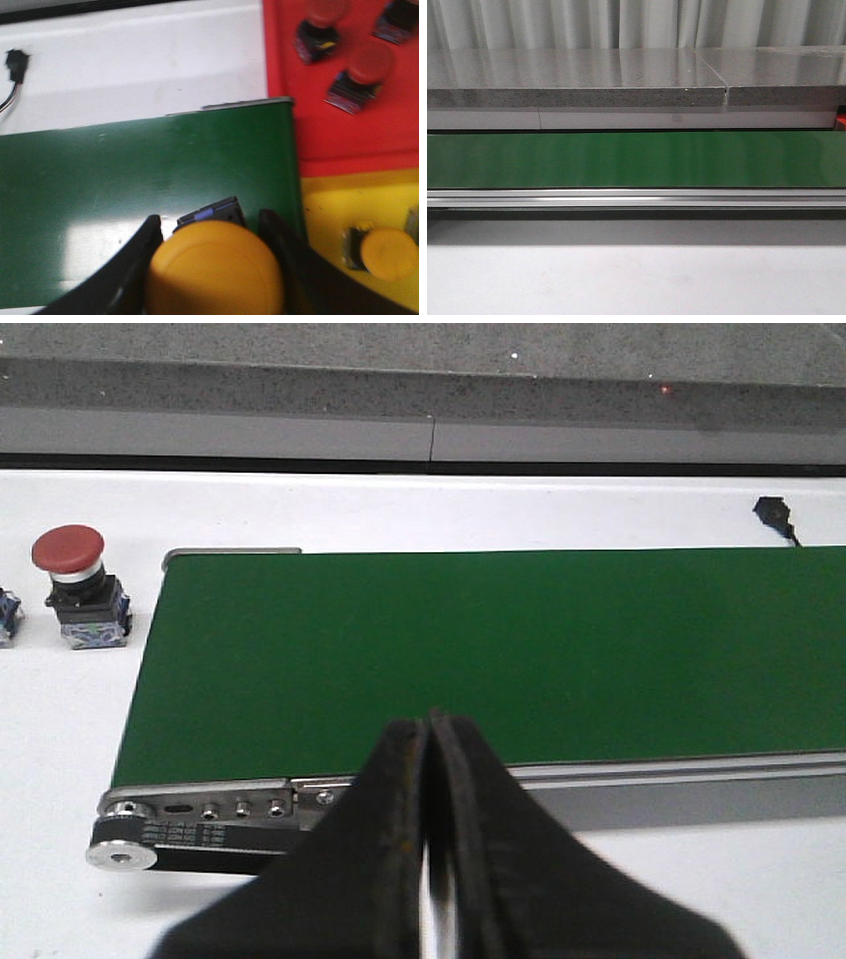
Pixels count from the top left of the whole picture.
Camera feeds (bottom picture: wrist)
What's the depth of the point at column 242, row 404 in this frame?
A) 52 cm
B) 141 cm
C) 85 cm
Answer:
A
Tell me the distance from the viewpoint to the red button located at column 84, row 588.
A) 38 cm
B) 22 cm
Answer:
A
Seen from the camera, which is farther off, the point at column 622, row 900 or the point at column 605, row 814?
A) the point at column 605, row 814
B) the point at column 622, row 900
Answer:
A
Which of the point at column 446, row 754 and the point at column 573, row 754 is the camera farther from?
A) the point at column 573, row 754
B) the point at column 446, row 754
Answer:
A
